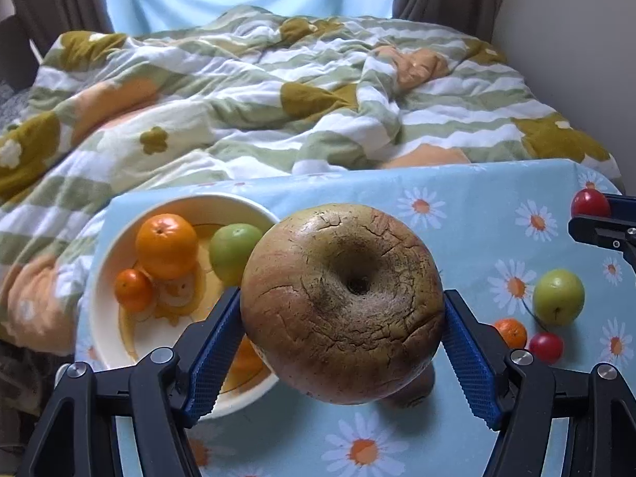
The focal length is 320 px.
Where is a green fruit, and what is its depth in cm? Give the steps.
Pixel: (234, 241)
Edge pixels: (218, 277), (243, 223)
Apparent span = √((243 − 218)² + (277 − 223)²) = 60 px
Actual span ≈ 4.6 cm
Depth = focal length × actual span / apparent span = 320 × 4.6 / 60 = 24.5 cm
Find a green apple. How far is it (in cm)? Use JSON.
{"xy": [560, 293], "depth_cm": 22.4}
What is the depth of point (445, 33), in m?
1.050
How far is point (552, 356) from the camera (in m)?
0.212
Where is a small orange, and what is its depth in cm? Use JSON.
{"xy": [167, 239], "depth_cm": 22.9}
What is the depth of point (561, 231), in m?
0.318
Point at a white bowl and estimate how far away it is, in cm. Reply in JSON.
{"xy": [205, 208], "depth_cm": 28.1}
